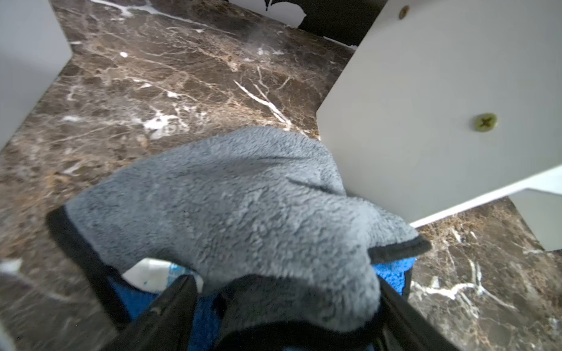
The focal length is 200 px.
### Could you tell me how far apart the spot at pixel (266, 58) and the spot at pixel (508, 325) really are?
~36.9 cm

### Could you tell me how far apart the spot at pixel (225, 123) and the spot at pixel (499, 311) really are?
~31.1 cm

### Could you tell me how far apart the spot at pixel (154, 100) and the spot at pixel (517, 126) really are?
~23.2 cm

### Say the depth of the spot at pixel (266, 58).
Depth: 26.5 cm.

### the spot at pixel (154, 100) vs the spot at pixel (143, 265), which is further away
Farther: the spot at pixel (154, 100)

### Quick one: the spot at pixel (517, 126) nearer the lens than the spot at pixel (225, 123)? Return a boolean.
True

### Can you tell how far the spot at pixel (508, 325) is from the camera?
Looks like 19.8 cm.

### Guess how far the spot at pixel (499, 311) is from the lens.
Its depth is about 20.1 cm.

